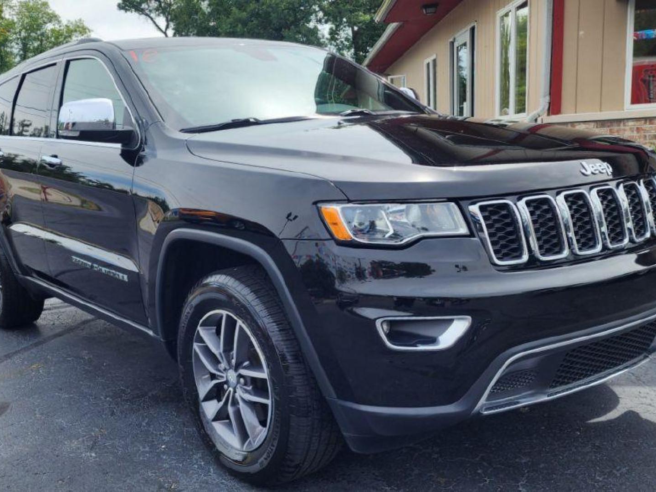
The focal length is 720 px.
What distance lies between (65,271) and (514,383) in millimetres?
2646

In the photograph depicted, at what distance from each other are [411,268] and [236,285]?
2.40ft

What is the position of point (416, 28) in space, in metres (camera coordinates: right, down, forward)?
(1.99, -4.89, 16.26)

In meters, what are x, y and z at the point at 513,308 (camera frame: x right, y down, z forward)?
(0.57, 0.19, 2.23)

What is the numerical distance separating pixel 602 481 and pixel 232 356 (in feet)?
4.83

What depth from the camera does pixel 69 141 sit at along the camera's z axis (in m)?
3.85

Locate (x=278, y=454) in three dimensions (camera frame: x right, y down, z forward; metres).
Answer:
(-0.18, 0.75, 2.59)

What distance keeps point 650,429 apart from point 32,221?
3477 millimetres

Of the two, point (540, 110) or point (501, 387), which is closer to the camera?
point (501, 387)

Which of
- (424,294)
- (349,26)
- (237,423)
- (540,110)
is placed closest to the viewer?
(424,294)

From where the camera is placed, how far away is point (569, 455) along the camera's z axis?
292 cm

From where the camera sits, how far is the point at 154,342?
336cm

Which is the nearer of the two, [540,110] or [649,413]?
[649,413]

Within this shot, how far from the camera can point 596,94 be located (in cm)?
876

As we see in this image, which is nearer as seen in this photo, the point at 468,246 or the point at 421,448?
the point at 468,246

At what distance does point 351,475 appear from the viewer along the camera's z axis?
2.84 metres

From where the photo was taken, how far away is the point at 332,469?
2888 mm

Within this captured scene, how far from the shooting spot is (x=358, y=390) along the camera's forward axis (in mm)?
2327

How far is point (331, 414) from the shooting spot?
255 centimetres

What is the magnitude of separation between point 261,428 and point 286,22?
37.1 metres

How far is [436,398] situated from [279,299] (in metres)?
0.66

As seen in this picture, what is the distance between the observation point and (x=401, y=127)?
122 inches

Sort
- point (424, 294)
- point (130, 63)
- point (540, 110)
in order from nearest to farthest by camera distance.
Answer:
1. point (424, 294)
2. point (130, 63)
3. point (540, 110)
